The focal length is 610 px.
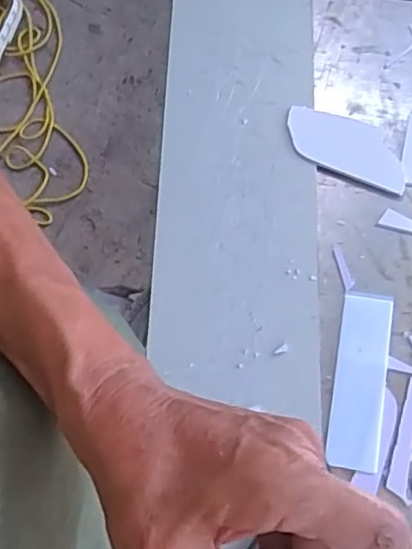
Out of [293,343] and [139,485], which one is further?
[293,343]

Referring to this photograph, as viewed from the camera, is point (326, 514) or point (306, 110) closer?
point (326, 514)

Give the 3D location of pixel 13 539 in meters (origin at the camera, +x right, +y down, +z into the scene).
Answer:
(-0.080, 0.111, 0.265)

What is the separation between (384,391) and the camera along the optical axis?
0.466 metres

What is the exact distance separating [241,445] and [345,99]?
16.38 inches

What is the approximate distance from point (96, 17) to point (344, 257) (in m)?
1.283

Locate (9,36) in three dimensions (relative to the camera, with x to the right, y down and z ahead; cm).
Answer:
(-47.9, -58.5, 150.5)

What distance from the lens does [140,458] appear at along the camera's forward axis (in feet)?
0.756

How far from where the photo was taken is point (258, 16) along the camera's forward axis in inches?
23.45

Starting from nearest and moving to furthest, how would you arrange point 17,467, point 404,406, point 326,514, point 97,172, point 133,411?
point 326,514, point 133,411, point 17,467, point 404,406, point 97,172

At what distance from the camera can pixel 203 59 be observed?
569mm

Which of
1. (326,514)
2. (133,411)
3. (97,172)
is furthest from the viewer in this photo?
(97,172)

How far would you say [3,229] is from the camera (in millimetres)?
289

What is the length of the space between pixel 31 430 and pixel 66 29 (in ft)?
4.847

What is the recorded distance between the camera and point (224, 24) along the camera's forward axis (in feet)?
1.936

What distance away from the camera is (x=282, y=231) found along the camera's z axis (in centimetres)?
51.8

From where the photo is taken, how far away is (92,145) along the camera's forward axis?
1.435 m

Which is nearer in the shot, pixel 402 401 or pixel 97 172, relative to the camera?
pixel 402 401

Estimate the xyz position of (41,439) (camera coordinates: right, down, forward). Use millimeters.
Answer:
(-74, 75, 284)

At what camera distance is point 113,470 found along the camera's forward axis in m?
0.233

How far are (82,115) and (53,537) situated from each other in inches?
50.78

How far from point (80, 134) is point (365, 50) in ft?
3.244

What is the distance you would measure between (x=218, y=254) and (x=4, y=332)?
263 millimetres
